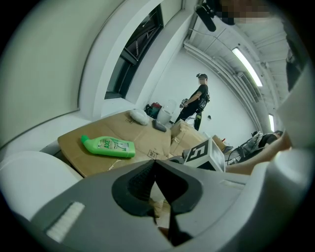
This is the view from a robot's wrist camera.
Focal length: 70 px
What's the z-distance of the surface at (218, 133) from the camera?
~2.74 m
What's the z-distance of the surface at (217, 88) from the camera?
~2.11 m
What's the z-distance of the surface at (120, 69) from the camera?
~1.00 m
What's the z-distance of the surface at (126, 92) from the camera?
~1.18 m
